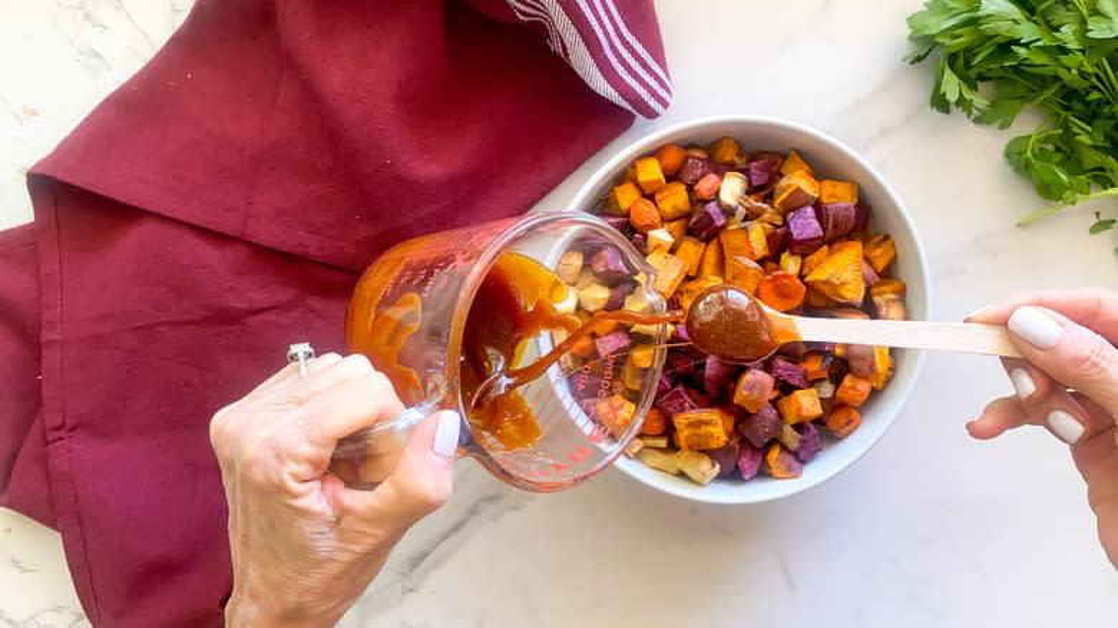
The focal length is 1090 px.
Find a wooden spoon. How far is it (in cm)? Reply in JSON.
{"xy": [768, 330], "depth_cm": 56.8}
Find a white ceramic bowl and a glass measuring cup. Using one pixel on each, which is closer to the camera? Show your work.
White ceramic bowl: at (902, 268), depth ≈ 66.0 cm
Glass measuring cup: at (432, 353), depth ≈ 53.8 cm
Depths: 53.8 < 66.0
Closer: glass measuring cup
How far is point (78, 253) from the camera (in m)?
0.67
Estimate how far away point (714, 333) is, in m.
0.57
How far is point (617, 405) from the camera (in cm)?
63.2
